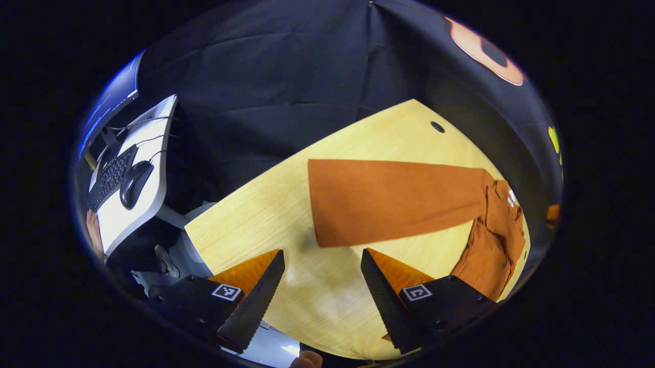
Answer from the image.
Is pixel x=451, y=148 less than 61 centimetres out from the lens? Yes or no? Yes.
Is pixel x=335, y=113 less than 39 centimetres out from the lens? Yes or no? No.
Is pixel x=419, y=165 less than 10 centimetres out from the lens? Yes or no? No.
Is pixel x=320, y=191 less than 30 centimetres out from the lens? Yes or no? Yes.
